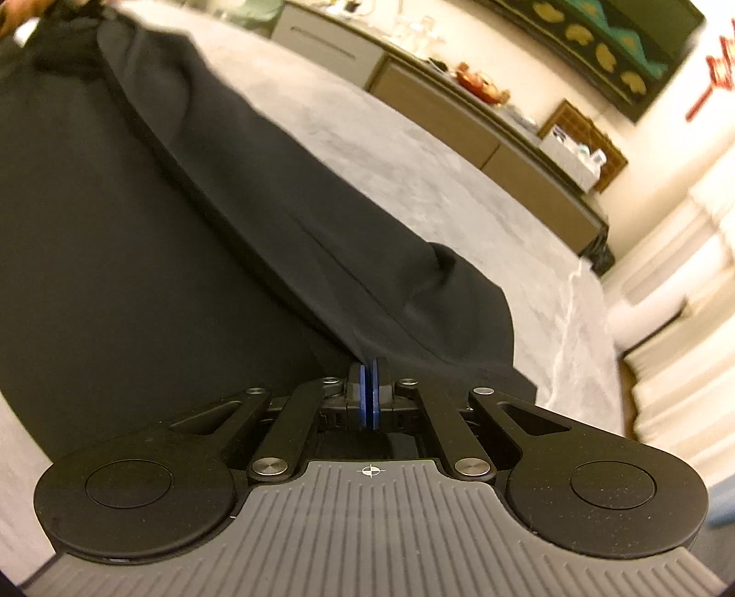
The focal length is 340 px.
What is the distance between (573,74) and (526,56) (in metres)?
0.244

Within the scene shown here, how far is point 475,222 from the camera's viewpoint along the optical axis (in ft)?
1.274

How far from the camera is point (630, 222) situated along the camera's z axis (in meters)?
1.433

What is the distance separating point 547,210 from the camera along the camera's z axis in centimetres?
126.3

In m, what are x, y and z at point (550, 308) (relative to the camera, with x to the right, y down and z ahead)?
(0.200, 0.008, 0.354)

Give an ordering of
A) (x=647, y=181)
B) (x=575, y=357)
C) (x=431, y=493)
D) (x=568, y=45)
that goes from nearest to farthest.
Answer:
(x=431, y=493) < (x=575, y=357) < (x=568, y=45) < (x=647, y=181)

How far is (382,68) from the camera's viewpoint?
1220 millimetres

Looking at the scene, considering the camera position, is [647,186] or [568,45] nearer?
[568,45]

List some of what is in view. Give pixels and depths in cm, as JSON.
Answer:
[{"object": "long low cabinet", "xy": [437, 106], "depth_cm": 121.4}]

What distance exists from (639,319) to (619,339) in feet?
0.498

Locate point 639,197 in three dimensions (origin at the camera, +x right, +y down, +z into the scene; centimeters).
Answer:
(138.0, -53.9, 133.5)

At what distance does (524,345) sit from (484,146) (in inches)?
46.95

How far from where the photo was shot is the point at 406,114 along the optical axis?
1.288 metres

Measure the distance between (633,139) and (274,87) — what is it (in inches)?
66.95

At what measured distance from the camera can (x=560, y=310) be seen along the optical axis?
0.363 metres

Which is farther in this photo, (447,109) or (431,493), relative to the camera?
(447,109)

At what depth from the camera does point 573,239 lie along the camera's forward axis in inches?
50.34

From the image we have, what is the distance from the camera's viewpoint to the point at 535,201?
1268 millimetres
